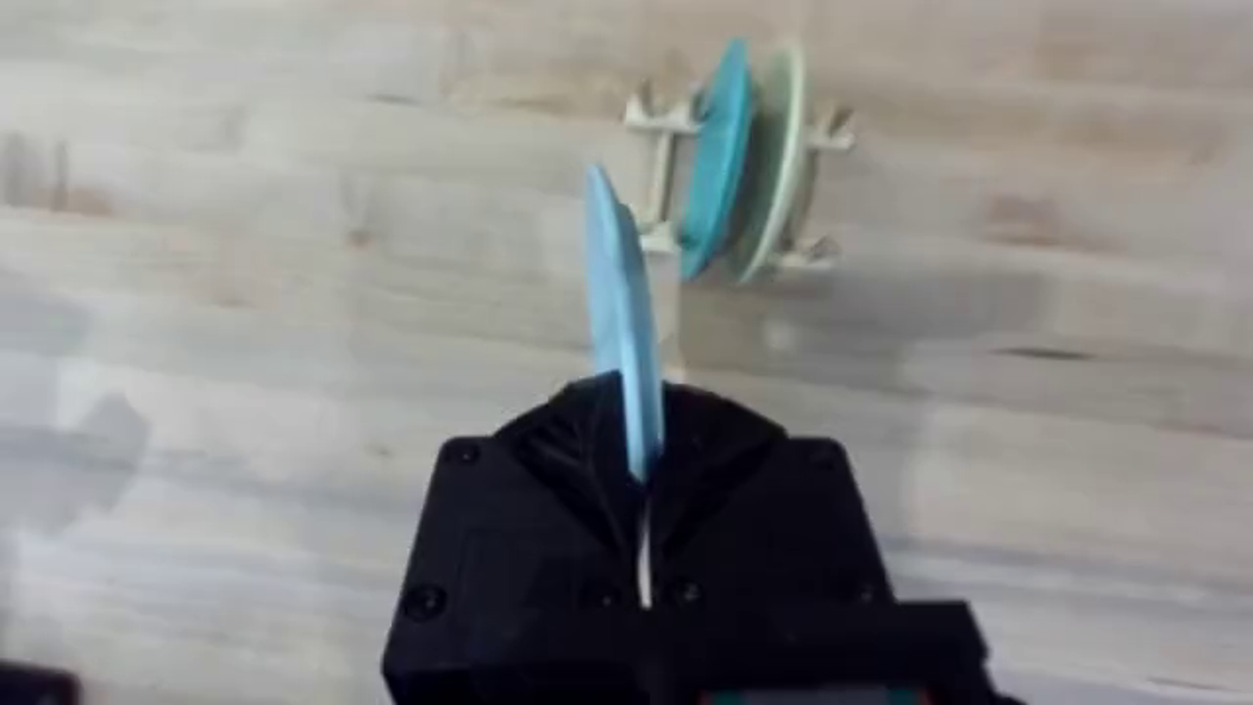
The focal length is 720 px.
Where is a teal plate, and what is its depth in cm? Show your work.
Location: (725, 108)
Endpoints: (700, 271), (737, 39)
Apparent span = sqrt((737 - 700)^2 + (271 - 39)^2) = 235 px
True span ≈ 10.7 cm
Distance from the camera = focal length * true span / apparent span = 720 * 10.7 / 235 = 32.8 cm
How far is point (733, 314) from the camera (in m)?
0.415
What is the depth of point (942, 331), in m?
0.405
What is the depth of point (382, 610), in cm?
43.7
